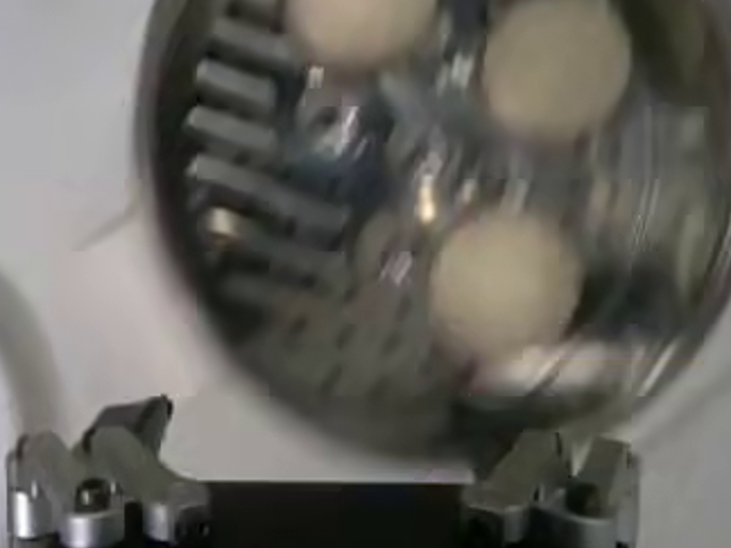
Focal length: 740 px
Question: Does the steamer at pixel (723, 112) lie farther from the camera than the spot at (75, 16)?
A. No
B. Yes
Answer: A. No

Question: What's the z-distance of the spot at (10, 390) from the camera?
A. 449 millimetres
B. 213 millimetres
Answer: A. 449 millimetres

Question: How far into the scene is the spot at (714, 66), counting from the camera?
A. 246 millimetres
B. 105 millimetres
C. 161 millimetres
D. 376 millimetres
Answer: D. 376 millimetres

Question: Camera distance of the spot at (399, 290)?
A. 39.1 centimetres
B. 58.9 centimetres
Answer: A. 39.1 centimetres

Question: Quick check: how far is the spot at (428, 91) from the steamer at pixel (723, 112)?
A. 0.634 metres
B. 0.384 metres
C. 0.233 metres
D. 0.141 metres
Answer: D. 0.141 metres

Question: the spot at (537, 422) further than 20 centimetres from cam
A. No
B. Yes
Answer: B. Yes

